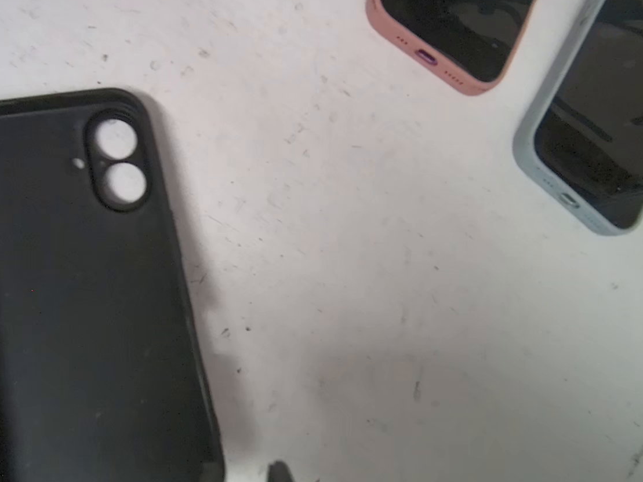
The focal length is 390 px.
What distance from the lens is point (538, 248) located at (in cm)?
21.9

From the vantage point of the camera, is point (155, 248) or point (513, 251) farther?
point (513, 251)

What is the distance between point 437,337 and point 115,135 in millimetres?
164

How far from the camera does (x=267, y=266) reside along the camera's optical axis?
165 mm

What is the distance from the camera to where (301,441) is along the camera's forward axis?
162 millimetres

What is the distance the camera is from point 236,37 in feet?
0.562

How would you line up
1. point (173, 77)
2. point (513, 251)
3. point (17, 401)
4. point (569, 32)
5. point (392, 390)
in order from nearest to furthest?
point (17, 401) < point (173, 77) < point (392, 390) < point (513, 251) < point (569, 32)

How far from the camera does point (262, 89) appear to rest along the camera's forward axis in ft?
0.568

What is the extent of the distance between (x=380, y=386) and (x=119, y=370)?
0.111 meters

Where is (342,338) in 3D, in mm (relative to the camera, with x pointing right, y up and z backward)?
(8, -40, -174)

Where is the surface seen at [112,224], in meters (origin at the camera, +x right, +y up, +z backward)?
(-0.082, 0.006, -0.141)

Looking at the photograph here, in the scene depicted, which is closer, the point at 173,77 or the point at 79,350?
the point at 79,350

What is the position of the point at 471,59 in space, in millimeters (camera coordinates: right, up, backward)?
(67, 79, -205)

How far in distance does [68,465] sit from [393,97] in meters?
0.201

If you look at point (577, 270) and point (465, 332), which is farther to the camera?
point (577, 270)

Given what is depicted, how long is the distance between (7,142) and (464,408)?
220 mm

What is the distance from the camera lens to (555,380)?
0.213 meters

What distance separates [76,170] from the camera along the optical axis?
0.452ft

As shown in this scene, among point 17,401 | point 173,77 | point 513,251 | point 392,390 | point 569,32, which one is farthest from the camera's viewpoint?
point 569,32

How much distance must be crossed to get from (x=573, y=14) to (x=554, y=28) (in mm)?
16

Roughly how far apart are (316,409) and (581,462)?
138 millimetres

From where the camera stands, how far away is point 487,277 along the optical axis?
0.674 feet

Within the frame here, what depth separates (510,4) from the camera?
0.709 ft
